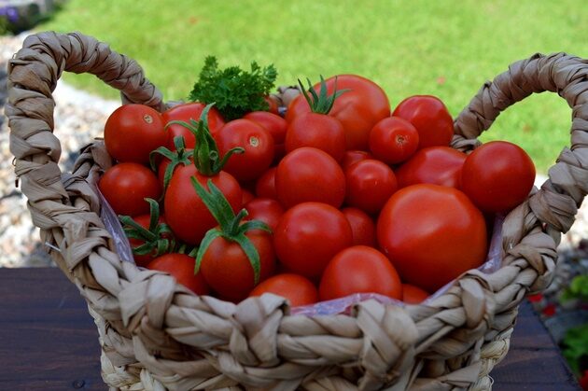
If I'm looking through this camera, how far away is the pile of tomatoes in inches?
21.5
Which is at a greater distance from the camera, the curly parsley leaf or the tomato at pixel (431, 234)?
curly parsley leaf
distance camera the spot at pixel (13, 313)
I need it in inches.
25.3
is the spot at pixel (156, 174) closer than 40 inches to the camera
yes
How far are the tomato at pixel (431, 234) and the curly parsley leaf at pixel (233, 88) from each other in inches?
7.3
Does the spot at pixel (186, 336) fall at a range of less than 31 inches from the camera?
yes
